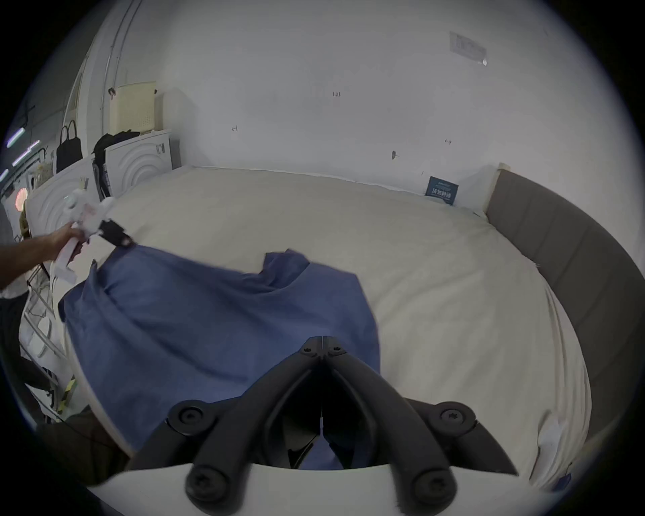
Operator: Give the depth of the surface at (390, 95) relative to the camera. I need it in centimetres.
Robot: 68.1
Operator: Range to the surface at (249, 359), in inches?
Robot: 8.0
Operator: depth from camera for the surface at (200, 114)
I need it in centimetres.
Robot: 92.6
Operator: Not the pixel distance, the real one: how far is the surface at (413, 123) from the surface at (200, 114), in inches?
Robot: 55.0
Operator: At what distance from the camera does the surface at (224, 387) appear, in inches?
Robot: 7.0
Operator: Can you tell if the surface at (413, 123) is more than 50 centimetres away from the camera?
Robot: yes
